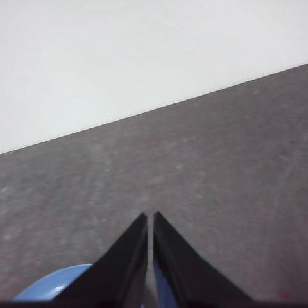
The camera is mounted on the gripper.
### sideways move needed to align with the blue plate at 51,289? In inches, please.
4.9 inches left.

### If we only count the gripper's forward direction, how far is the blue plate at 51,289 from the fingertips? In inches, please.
6.9 inches.

